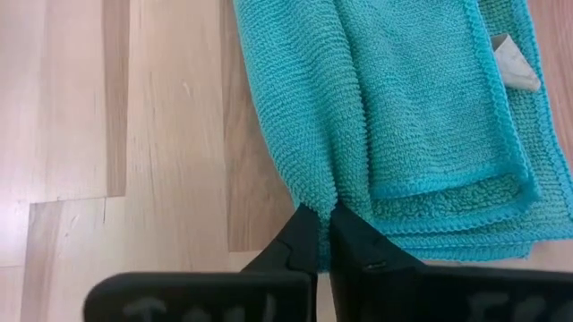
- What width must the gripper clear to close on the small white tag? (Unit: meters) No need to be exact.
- My estimate is 0.01m.
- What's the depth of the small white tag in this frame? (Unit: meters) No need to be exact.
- Approximately 0.11m.
